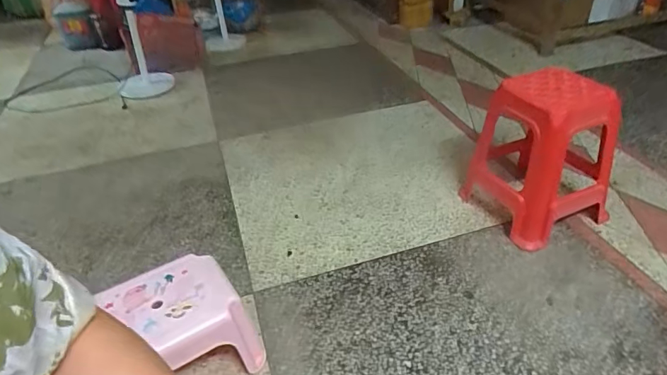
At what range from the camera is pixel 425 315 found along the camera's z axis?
1305 millimetres

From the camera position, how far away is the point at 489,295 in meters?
1.347

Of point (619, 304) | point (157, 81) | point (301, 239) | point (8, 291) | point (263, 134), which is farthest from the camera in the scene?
point (157, 81)

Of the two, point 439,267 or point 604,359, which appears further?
point 439,267

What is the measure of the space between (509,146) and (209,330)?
49.37 inches

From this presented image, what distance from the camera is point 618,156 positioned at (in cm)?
185.2

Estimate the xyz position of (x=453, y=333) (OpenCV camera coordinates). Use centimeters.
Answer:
(33.2, 40.2, 125.3)

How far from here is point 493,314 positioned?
1.297m

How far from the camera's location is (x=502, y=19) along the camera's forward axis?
2.649m

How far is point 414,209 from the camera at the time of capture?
168.9 centimetres

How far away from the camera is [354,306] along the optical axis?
4.437ft

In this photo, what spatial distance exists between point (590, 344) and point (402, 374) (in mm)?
522

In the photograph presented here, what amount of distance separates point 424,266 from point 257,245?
1.883ft

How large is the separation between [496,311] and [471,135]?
1104 millimetres

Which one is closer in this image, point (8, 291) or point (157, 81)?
point (8, 291)

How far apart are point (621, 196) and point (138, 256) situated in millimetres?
1735

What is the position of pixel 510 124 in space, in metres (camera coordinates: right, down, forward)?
(0.623, -0.220, 1.591)

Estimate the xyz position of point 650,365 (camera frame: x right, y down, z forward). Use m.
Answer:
(0.813, 0.457, 1.146)

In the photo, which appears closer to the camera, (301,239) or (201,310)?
(201,310)

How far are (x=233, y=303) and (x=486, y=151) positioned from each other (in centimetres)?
103.1

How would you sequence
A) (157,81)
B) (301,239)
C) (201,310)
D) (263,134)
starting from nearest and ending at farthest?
(201,310), (301,239), (263,134), (157,81)

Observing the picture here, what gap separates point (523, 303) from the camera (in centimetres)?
132.6

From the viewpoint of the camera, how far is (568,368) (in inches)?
45.40
